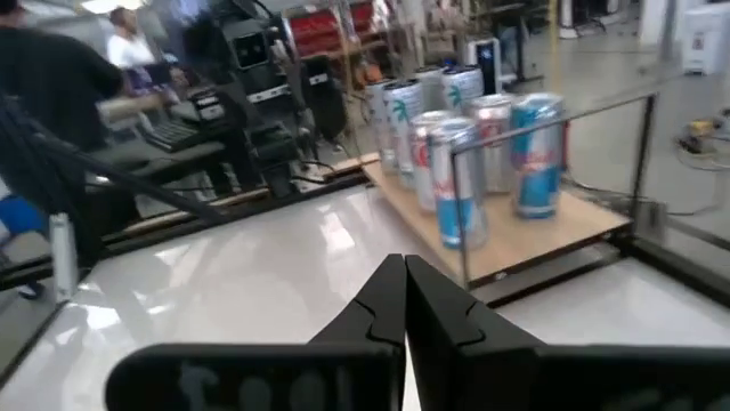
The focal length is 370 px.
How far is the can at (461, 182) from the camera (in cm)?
37.0
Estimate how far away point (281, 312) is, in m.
0.441
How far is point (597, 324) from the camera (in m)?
0.335
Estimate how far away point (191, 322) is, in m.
0.458
